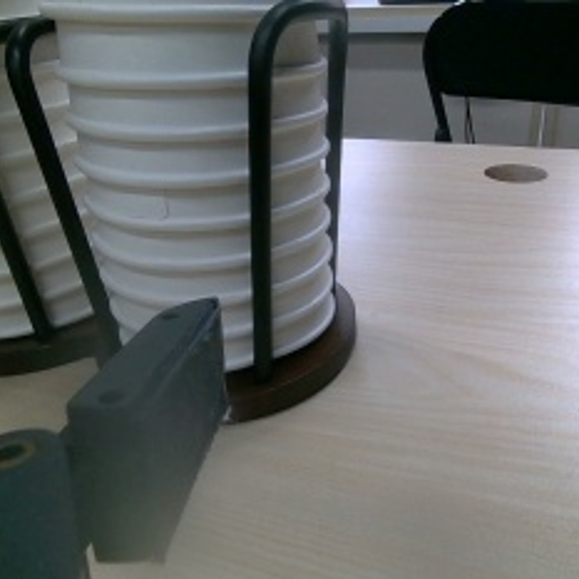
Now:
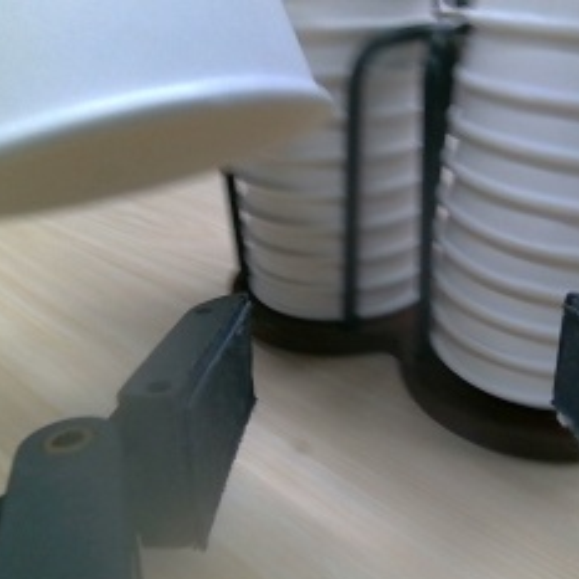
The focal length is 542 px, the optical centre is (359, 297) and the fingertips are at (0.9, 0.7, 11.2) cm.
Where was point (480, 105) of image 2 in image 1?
[74, 96]
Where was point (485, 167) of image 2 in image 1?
[99, 156]
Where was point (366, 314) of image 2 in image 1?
[58, 322]
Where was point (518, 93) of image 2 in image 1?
[100, 79]
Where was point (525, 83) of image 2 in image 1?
[103, 69]
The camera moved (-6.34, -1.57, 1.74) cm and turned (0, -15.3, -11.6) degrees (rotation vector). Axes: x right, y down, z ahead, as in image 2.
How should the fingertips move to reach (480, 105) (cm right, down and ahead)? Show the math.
In image 1: (74, 96)
Lens distortion: small
Without the rotation = (74, 96) rotated by (0, 15.3, 11.6) degrees = (279, 78)
Parallax in x = 279 − 480 = -201 px
Pixels from centre = 279 − 359 = -80 px
Depth = (focal length × move right − pixels from centre × move ahead) ÷ parallax = (542 × (-6.34) − (-80) × 1.74) ÷ (-201) = (-3436.28 − (-139.2)) ÷ (-201) = -3297.08 ÷ (-201) = 16.4 cm
Right of the camera = (x − centre x) × depth ÷ focal length = (480 − 359) × 16.4 ÷ 542 = 3.7 cm
Down from the camera = (y − centre y) × depth ÷ focal length = (105 − 297) × 16.4 ÷ 542 = -5.8 cm
From the fingertips = (right, down, depth) − fingertips = (3.7, -5.8, 16.4) − (0.9, 0.7, 11.2) = (2.8, -6.5, 5.2) cm
Between the fingers? no
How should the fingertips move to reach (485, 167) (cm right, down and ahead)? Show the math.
In image 1: (99, 156)
Lens distortion: small
Without the rotation = (99, 156) rotated by (0, 15.3, 11.6) degrees = (289, 135)
Parallax in x = 289 − 485 = -196 px
Pixels from centre = 289 − 359 = -70 px
Depth = (focal length × move right − pixels from centre × move ahead) ÷ parallax = (542 × (-6.34) − (-70) × 1.74) ÷ (-196) = (-3436.28 − (-121.8)) ÷ (-196) = -3314.48 ÷ (-196) = 16.9 cm
Right of the camera = (x − centre x) × depth ÷ focal length = (485 − 359) × 16.9 ÷ 542 = 3.9 cm
Down from the camera = (y − centre y) × depth ÷ focal length = (167 − 297) × 16.9 ÷ 542 = -4.1 cm
From the fingertips = (right, down, depth) − fingertips = (3.9, -4.1, 16.9) − (0.9, 0.7, 11.2) = (3.0, -4.8, 5.7) cm
Between the fingers? no
